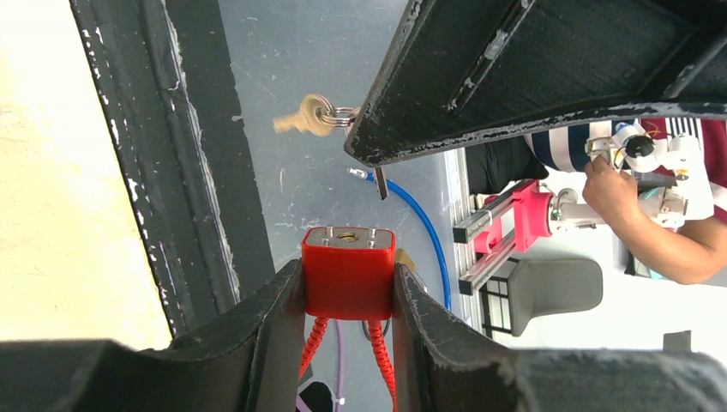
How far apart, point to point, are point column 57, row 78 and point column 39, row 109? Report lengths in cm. Estimated: 2.5 centimeters.
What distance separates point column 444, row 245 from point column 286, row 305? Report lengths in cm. Approximately 59.9 centimeters.
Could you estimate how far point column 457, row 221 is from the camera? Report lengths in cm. 71.4 centimeters.
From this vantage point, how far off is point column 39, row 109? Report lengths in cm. 24.7 centimeters from the camera.
